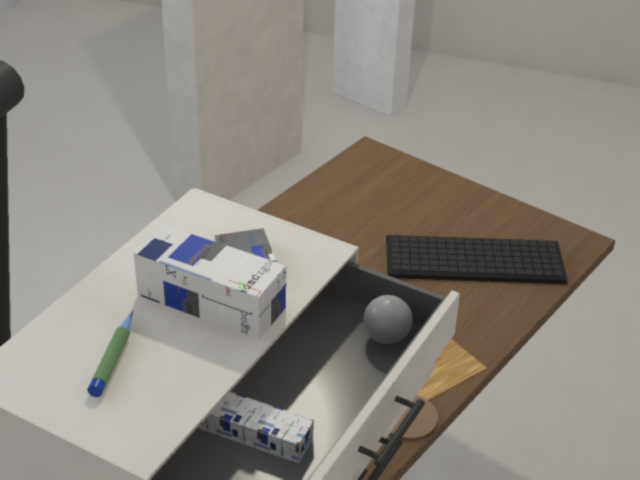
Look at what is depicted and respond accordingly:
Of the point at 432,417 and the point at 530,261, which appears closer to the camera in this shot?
the point at 432,417

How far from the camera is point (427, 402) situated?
1854 millimetres

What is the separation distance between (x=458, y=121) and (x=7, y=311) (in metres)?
3.036

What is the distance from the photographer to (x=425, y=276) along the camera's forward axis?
2.128 m

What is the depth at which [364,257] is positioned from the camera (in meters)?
2.187

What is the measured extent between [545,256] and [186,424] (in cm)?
114.1

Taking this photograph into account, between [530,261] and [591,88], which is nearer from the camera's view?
[530,261]

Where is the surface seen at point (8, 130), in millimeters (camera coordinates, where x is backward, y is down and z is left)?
(-4216, -432, 1230)

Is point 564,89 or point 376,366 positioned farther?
point 564,89

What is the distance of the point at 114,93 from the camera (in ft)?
14.666

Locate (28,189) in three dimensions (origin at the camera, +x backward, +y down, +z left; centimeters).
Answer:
(-389.3, -18.4, 106.3)

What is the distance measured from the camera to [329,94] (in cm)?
450.7

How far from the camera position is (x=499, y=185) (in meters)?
3.987

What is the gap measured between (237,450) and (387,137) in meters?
3.029

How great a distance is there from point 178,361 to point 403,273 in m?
0.884

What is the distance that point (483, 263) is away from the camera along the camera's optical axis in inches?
84.77

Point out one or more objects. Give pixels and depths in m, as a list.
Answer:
- keyboard [475,259]: 2.168 m
- ball [387,319]: 1.425 m

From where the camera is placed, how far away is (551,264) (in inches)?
85.07
